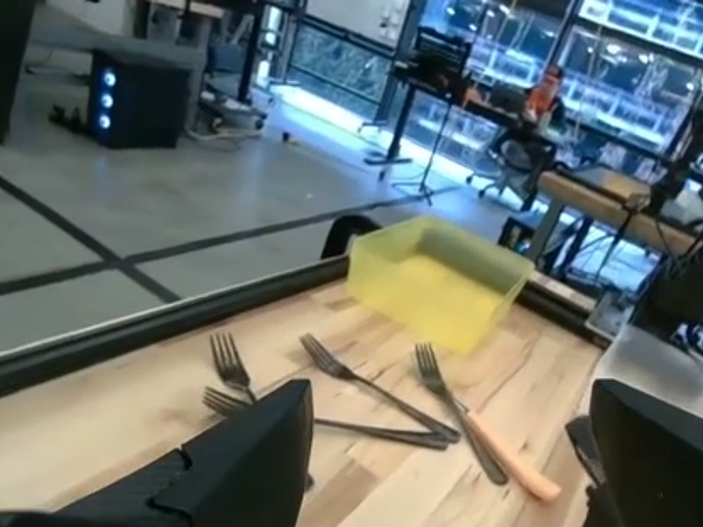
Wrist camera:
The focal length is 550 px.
1. After rotating the image 180 degrees, would the dark fork seen at (332, 365) be shown higher than the orange handle seen at (523, 472)?
no
2. Which way, right or left, should a helper shove the orange handle seen at (523, 472), as seen by the camera, so the gap between it and the gripper shrinks?
left
3. If the orange handle seen at (523, 472) tows the dark fork seen at (332, 365) behind it, which way is the pair heading in the image, right or left?
right
4. To measure how far the dark fork seen at (332, 365) is from the gripper, holding the tape's zero end at the dark fork seen at (332, 365), which way would the tape run as seen from the camera, left or right?
right
